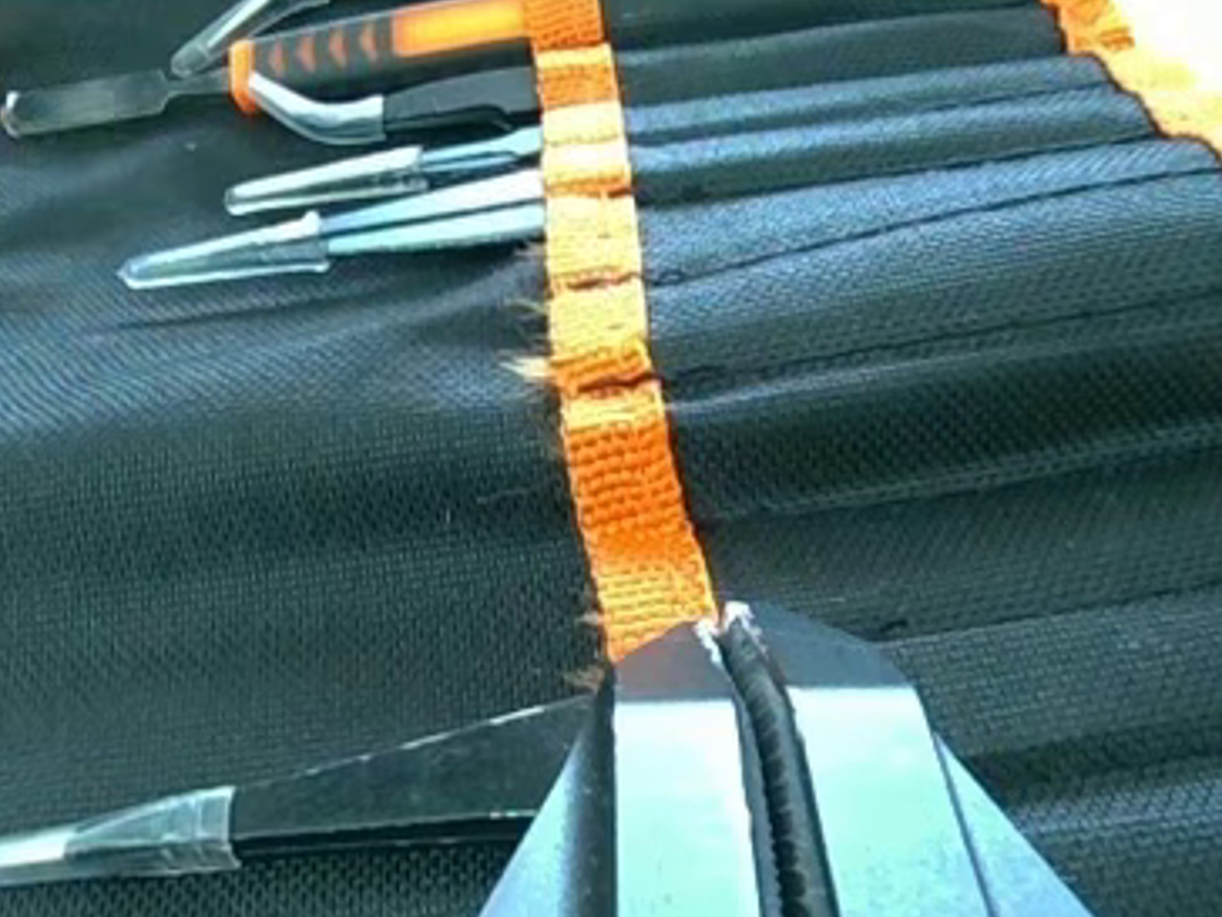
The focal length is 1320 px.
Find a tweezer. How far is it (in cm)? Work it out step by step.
Pixel: (488, 213)
Edges: (130, 284), (541, 202)
Size in pixels = √((541 - 130)² + (284 - 202)²) = 419 px
Real size ≈ 5.2 cm
Distance = focal length · real size / size in pixels = 1320 · 5.2 / 419 = 16.4 cm
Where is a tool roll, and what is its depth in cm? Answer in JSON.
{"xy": [921, 324], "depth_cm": 12.8}
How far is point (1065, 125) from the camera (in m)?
0.154
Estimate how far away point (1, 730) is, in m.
0.122
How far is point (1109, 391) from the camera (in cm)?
12.7
